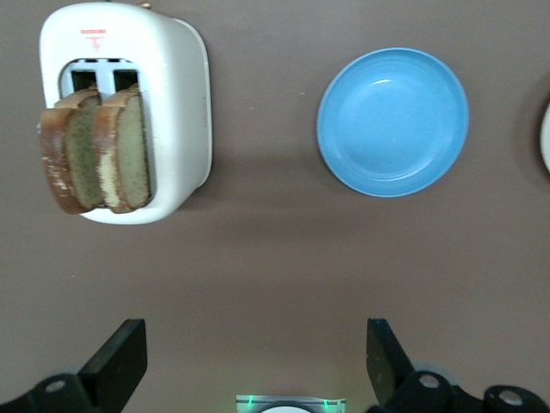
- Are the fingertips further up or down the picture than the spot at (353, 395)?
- Up.
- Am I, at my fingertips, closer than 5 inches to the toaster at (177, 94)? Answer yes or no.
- No.
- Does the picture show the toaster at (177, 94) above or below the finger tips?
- Above.
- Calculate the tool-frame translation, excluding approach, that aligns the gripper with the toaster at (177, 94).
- Left: 3.8 inches and up: 5.3 inches.
